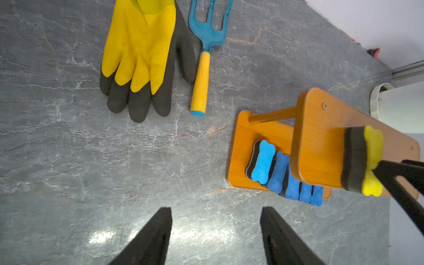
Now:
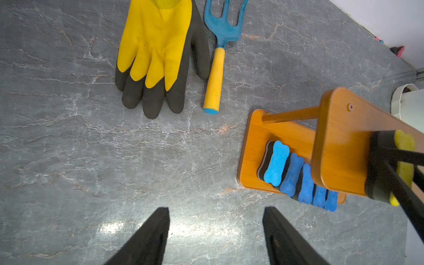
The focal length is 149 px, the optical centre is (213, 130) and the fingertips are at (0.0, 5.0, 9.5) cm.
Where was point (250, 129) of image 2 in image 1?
[237, 129]
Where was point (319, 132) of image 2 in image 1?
[296, 130]
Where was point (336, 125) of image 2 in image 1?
[312, 123]
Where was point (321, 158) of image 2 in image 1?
[299, 154]
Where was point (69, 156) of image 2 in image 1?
[52, 162]
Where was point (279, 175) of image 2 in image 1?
[266, 173]
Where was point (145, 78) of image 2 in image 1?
[130, 82]
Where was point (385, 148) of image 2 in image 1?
[357, 143]
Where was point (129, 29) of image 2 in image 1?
[114, 34]
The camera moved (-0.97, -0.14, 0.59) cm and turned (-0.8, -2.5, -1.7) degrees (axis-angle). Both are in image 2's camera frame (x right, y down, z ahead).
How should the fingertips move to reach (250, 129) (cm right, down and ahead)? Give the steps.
Match in image 1: (237, 129)
Lens distortion: small
Corrected for the turn = (237, 129) rotated by (0.8, 2.5, 1.7) degrees = (244, 128)
Shift in x = 244 − 250 = -6 px, too small to triangulate
Depth ≈ 26.7 cm
Right of the camera = (x − centre x) × depth ÷ focal length = (250 − 213) × 26.7 ÷ 149 = 6.6 cm
Down from the camera = (y − centre y) × depth ÷ focal length = (129 − 130) × 26.7 ÷ 149 = -0.2 cm
Offset = (right, down, depth) − fingertips = (6.6, -0.2, 26.7) − (0.0, 5.0, 9.5) = (6.6, -5.2, 17.2) cm
Would the fingertips close on that exact spot? no
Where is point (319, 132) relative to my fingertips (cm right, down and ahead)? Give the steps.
Match in image 1: (296, 130)
Lens distortion: small
Corrected for the turn = (296, 130) rotated by (0.8, 2.5, 1.7) degrees = (305, 131)
Shift in x = 305 − 319 = -14 px
Pixels from centre = 305 − 213 = 92 px
Depth = (focal length × move right − pixels from centre × move ahead) ÷ shift = (149 × (-0.97) − 92 × 0.59) ÷ (-14) = (-144.53 − 54.28) ÷ (-14) = -198.81 ÷ (-14) = 14.2 cm
Right of the camera = (x − centre x) × depth ÷ focal length = (319 − 213) × 14.2 ÷ 149 = 10.1 cm
Down from the camera = (y − centre y) × depth ÷ focal length = (132 − 130) × 14.2 ÷ 149 = 0.2 cm
Offset = (right, down, depth) − fingertips = (10.1, 0.2, 14.2) − (0.0, 5.0, 9.5) = (10.1, -4.8, 4.7) cm
Would the fingertips close on that exact spot? no
